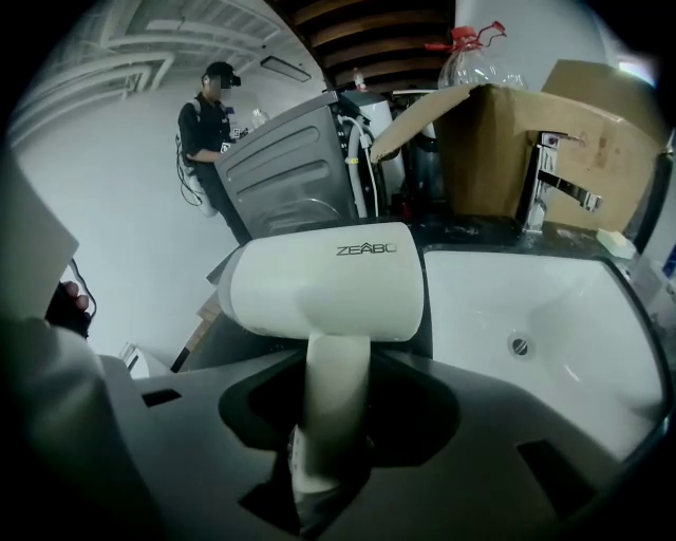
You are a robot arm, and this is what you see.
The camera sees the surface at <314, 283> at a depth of 7 centimetres.
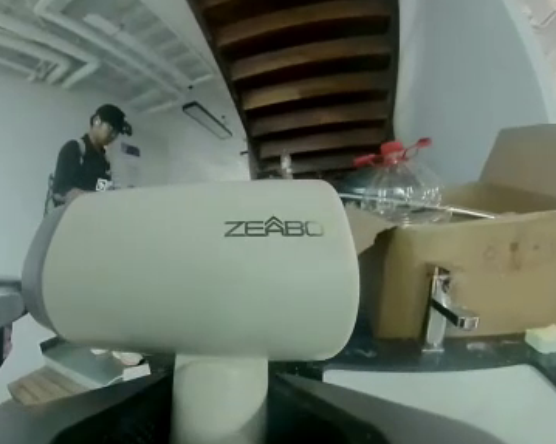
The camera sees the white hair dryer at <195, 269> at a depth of 7 centimetres.
